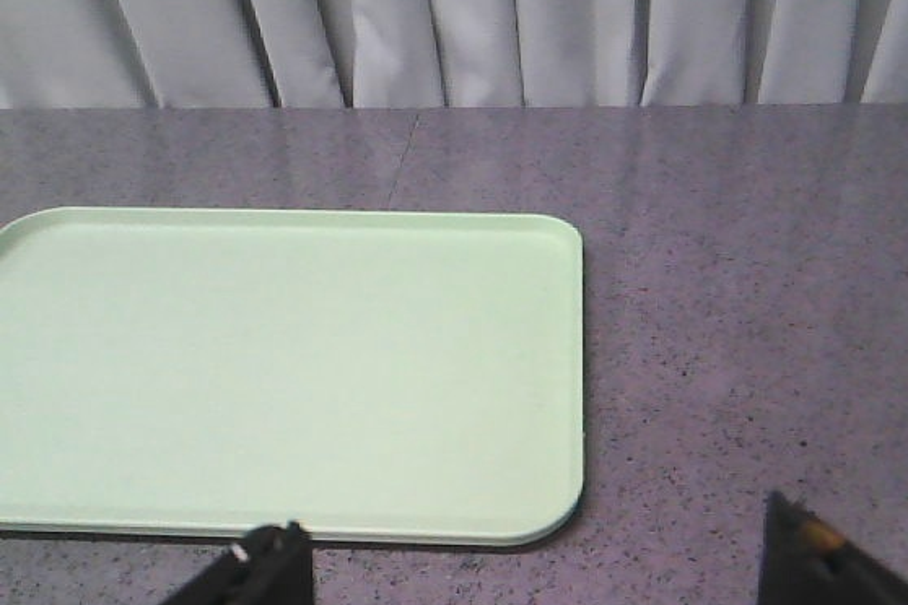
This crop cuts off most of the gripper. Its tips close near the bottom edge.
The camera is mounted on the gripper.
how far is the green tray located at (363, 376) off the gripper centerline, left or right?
8.5 cm to the left.
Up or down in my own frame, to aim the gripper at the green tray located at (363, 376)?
Down.
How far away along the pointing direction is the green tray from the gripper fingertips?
29.0 cm.
